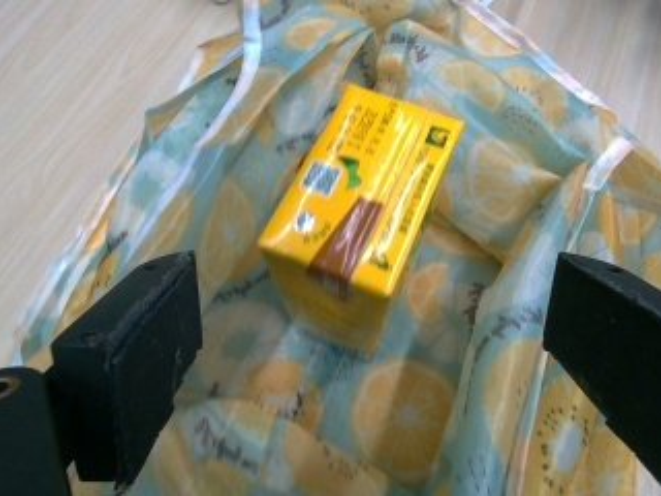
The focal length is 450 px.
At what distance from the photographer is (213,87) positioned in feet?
0.741

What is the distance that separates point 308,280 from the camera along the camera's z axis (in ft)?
0.437

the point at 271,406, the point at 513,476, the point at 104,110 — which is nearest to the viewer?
the point at 513,476

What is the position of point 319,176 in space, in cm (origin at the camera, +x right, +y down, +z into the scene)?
(-0.3, -2.1, 13.2)

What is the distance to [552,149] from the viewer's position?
20.1 centimetres

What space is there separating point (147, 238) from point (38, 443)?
12.0cm

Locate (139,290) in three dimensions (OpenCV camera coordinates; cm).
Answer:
(-3.4, 0.7, 7.9)

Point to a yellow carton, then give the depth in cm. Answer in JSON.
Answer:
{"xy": [360, 220], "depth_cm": 12.6}

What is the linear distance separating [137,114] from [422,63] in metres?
0.182

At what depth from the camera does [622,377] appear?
7.6 centimetres

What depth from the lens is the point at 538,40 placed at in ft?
0.961

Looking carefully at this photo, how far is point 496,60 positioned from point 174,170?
170 millimetres

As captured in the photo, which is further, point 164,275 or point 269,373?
point 269,373

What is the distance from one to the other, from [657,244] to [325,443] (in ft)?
0.560

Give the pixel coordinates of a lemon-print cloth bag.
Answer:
(455, 381)

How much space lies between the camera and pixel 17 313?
0.236m

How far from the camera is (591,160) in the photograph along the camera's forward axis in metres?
0.195

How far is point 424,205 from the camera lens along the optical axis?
128mm

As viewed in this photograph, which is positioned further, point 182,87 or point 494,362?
point 182,87
